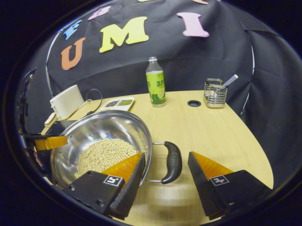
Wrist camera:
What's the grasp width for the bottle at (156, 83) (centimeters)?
6.1 cm
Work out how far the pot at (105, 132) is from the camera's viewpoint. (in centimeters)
24.2 cm
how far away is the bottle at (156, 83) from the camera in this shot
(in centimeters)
33.4 cm
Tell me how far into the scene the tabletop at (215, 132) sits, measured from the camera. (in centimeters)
24.6 cm
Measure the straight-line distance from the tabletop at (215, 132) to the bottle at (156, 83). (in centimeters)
25.9 cm
